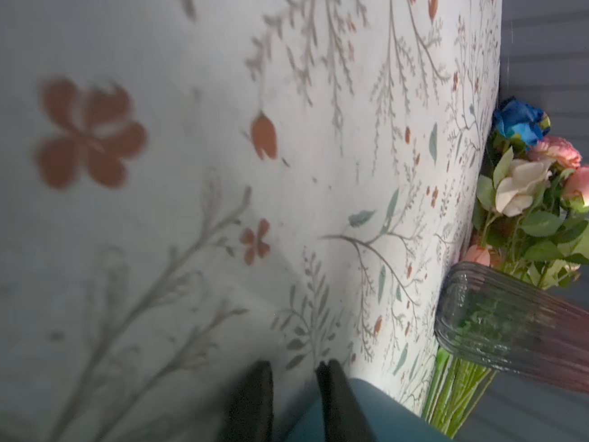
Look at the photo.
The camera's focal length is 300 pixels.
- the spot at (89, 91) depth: 4.6 centimetres
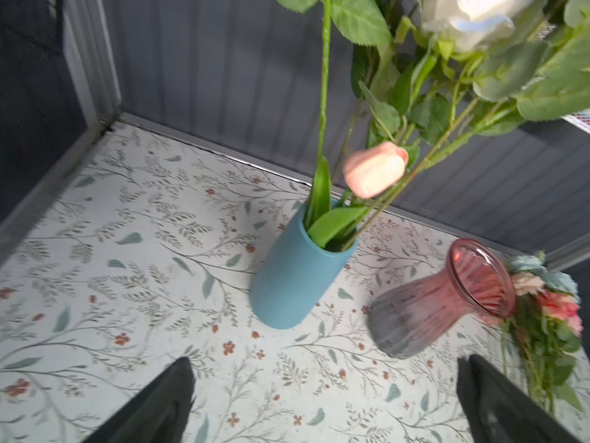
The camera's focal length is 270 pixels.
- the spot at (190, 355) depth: 38.1 centimetres
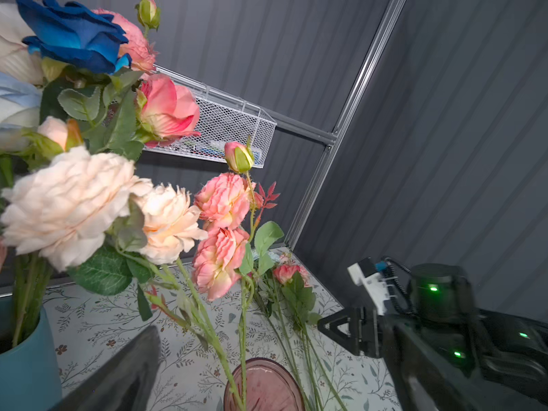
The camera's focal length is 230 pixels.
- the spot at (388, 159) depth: 74.2 centimetres
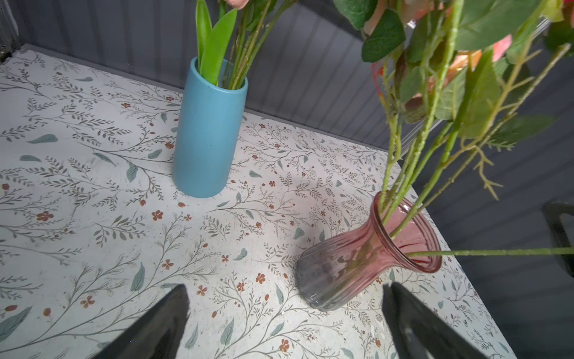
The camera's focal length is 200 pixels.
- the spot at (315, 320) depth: 34.4 centimetres
